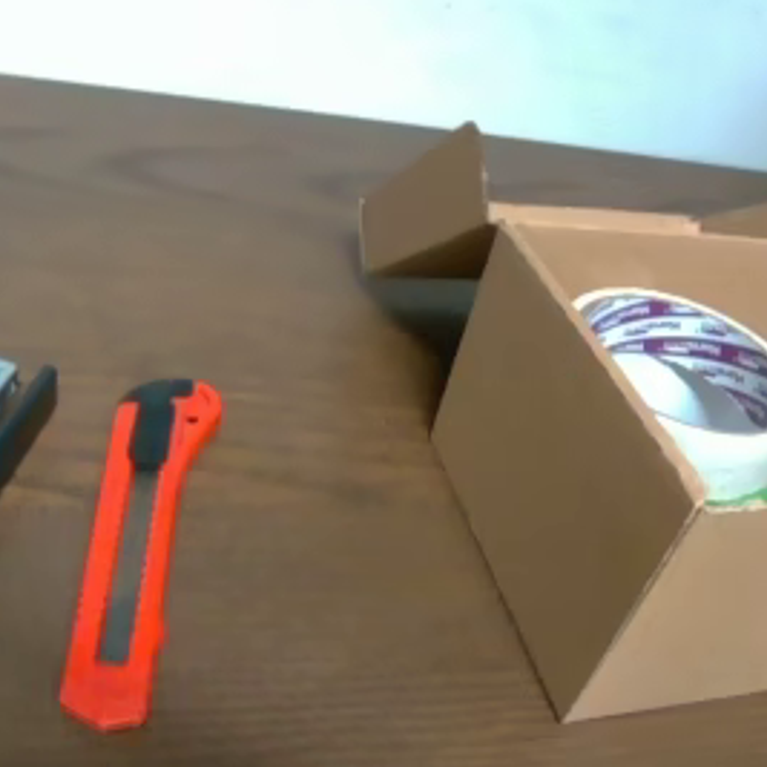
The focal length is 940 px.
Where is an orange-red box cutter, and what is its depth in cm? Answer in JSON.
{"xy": [168, 412], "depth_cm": 34.1}
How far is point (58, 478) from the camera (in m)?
0.32
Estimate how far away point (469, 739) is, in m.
0.28
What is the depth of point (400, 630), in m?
0.30
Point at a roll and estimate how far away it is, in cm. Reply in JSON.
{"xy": [716, 380], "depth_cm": 32.1}
